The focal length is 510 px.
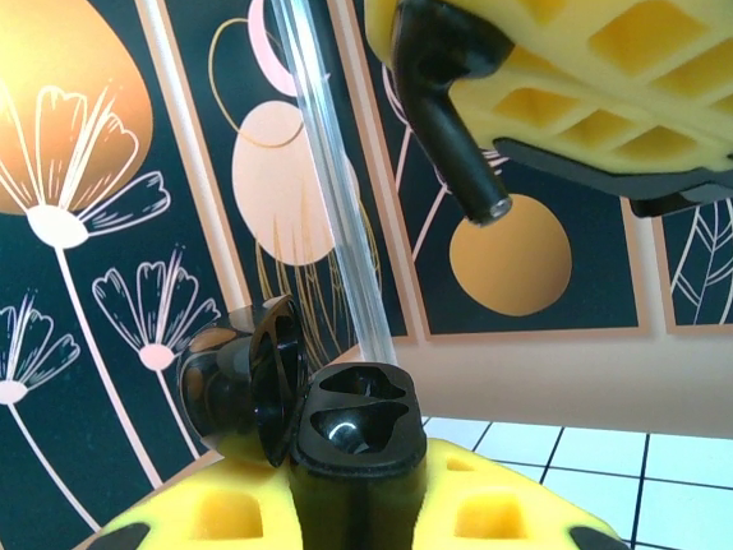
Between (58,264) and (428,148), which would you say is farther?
(58,264)

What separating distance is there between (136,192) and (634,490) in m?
0.63

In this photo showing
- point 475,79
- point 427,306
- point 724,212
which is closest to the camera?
point 475,79

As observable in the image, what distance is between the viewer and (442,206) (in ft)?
2.53

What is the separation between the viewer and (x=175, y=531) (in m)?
0.06

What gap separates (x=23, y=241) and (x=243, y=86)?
0.38 meters

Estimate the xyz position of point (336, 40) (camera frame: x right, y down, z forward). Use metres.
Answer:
(-0.046, -0.362, 0.780)

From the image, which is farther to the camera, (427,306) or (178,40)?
(427,306)

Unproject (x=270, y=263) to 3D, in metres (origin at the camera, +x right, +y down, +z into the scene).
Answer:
(-0.138, -0.016, 0.722)

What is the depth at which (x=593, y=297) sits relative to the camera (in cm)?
69.1

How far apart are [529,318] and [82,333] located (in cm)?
58.1

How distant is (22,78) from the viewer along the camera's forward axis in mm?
473

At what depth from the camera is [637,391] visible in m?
0.69

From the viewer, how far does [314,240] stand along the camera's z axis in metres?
0.81

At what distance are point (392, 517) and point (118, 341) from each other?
528mm

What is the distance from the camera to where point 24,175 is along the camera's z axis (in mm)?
466

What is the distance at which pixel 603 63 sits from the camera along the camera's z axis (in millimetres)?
65
